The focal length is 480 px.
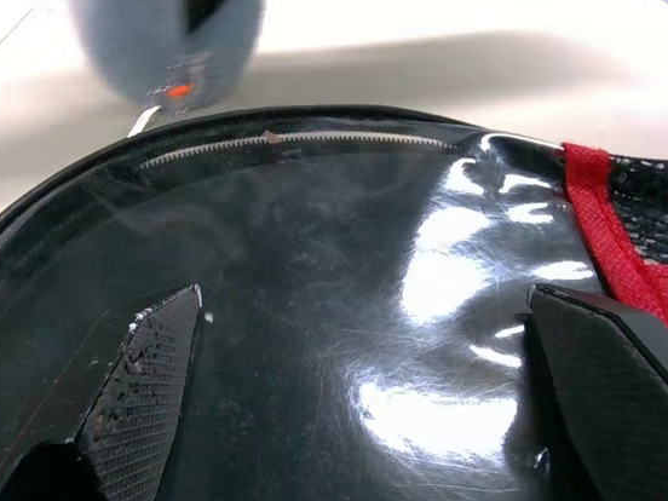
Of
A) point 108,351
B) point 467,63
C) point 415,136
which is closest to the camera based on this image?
point 108,351

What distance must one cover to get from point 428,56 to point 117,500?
0.209m

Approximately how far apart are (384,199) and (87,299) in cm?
7.8

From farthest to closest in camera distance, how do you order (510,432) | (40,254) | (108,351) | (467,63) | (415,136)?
(467,63) → (415,136) → (40,254) → (510,432) → (108,351)

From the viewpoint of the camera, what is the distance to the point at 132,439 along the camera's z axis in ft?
0.216

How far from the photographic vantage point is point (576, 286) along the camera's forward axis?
11.3 cm

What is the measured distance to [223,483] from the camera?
0.269ft

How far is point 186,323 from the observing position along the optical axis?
3.64 inches

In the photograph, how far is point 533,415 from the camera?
0.091 m

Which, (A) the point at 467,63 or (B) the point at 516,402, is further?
(A) the point at 467,63

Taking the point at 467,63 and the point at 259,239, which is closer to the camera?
the point at 259,239

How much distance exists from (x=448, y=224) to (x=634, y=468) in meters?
0.070

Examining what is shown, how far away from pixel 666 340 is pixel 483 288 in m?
0.044

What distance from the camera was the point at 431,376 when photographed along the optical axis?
0.096 meters

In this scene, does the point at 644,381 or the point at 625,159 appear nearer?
the point at 644,381

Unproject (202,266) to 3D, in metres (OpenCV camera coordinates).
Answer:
(-0.032, 0.004, 0.115)

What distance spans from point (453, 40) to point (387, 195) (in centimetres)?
13.6

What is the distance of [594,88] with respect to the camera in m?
0.198

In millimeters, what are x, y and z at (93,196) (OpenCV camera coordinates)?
(-64, -14, 124)

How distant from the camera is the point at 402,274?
114 millimetres

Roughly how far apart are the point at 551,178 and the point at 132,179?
0.379ft

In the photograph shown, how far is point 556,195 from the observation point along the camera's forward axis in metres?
0.132

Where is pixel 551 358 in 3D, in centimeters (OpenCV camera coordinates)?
(4.1, 2.1, 9.1)
